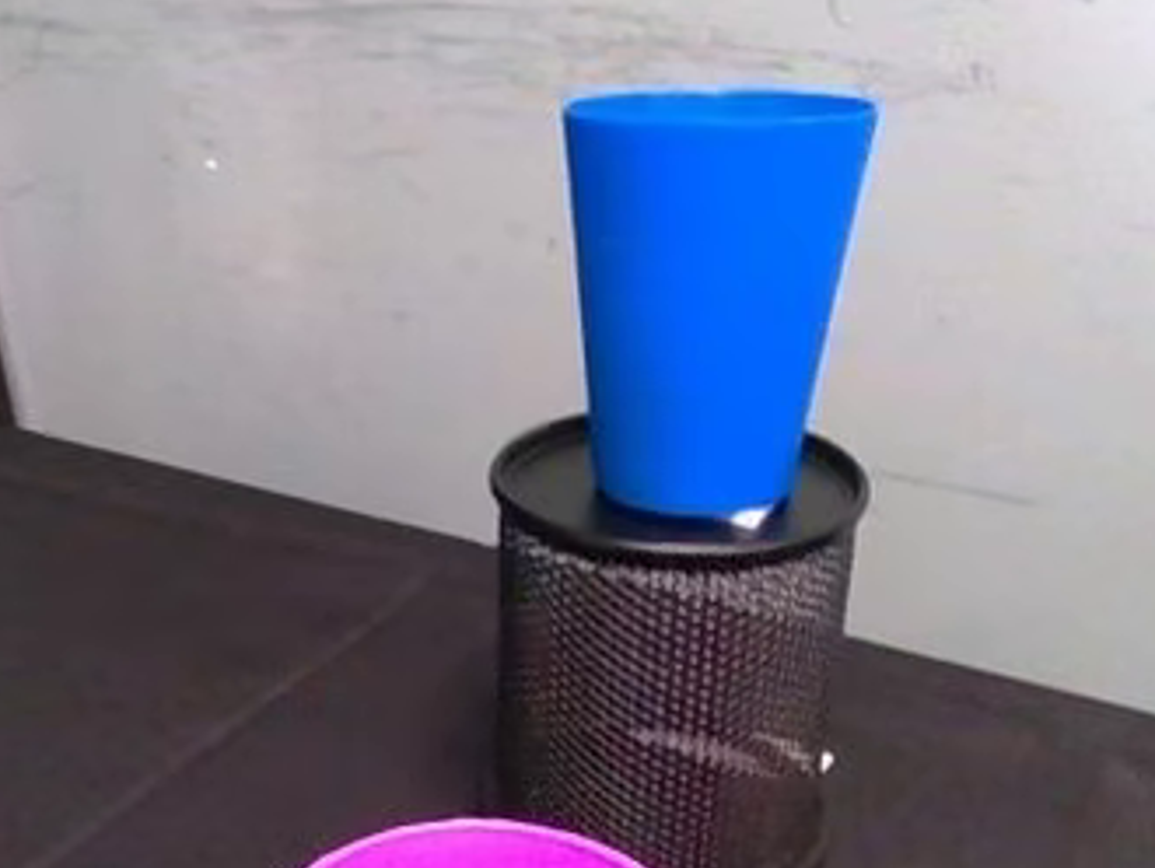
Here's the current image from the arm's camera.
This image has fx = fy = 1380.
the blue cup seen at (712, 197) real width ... 0.050 meters
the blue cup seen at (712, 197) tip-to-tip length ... 0.096 meters
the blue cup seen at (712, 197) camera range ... 0.262 meters
